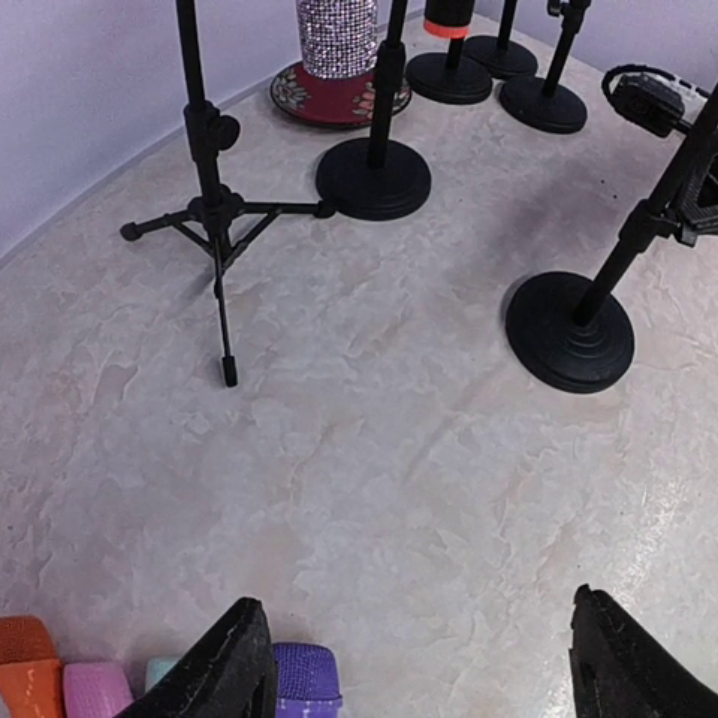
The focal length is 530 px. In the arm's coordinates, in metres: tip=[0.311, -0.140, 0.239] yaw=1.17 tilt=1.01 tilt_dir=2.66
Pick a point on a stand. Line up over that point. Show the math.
Stand: pixel (569, 328)
Going straight down, the gripper lands at: (373, 640)
Gap right in the image ≈ 0.150 m
Gap up in the image ≈ 0.226 m
Image right, in the arm's axes = (cos(yaw), sin(yaw)) = (cos(1.17), sin(1.17)) = (0.390, 0.921)
Image up, in the arm's axes = (-sin(yaw), cos(yaw)) = (-0.921, 0.390)
Move = gap right · image right + gap up · image up = 0.150 · (0.390, 0.921) + 0.226 · (-0.921, 0.390) = (-0.150, 0.226) m
Goal = tip + move = (0.311, -0.140) + (-0.150, 0.226) = (0.161, 0.086) m
Distance to move = √((-0.150)² + 0.226²) = 0.271 m
Already lined up (within 0.02 m)? 0.271 ≥ 0.02, so no
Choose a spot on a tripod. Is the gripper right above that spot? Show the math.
Tripod: pixel (213, 130)
Going straight down, the gripper lands at: (373, 640)
Gap right in the image ≈ -0.111 m
Gap up in the image ≈ 0.258 m
Image right, in the arm's axes = (cos(yaw), sin(yaw)) = (cos(1.17), sin(1.17)) = (0.390, 0.921)
Image up, in the arm's axes = (-sin(yaw), cos(yaw)) = (-0.921, 0.390)
Move = gap right · image right + gap up · image up = -0.111 · (0.390, 0.921) + 0.258 · (-0.921, 0.390) = (-0.281, -0.002) m
Goal = tip + move = (0.311, -0.140) + (-0.281, -0.002) = (0.030, -0.142) m
Distance to move = √((-0.281)² + (-0.002)²) = 0.281 m
Lined up (within 0.02 m)? 0.281 ≥ 0.02, so no
